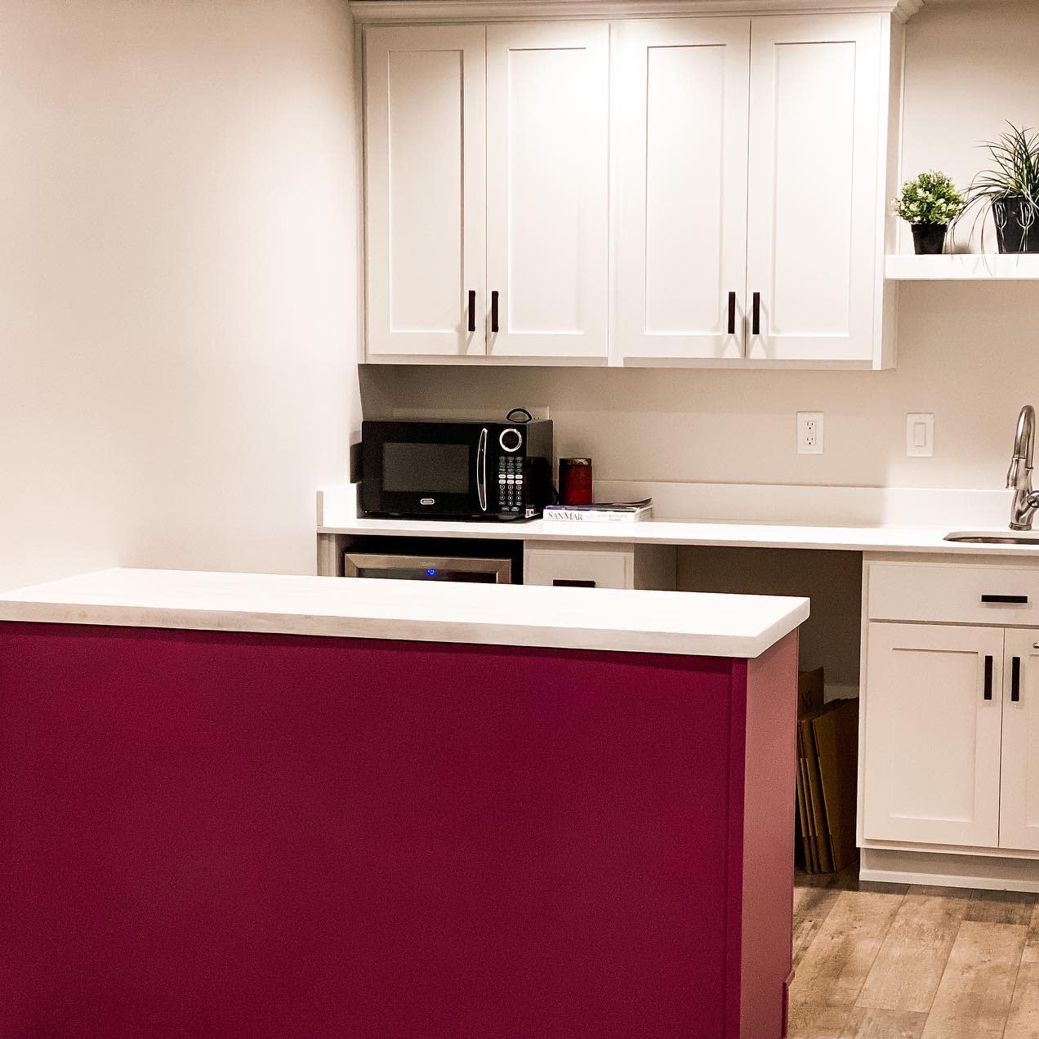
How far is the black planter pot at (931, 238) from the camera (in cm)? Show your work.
Endpoints: (910, 230), (947, 230)
True span: about 9.4 cm
Apparent span = 947 - 910 = 37 px
Focal length: about 1640 px
Depth = focal length * true span / apparent span = 1640 * 9.4 / 37 = 416.6 cm
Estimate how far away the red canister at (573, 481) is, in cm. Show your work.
Endpoints: (575, 457), (575, 505)
True span: about 13.3 cm
Apparent span = 505 - 457 = 48 px
Depth = focal length * true span / apparent span = 1640 * 13.3 / 48 = 454.4 cm
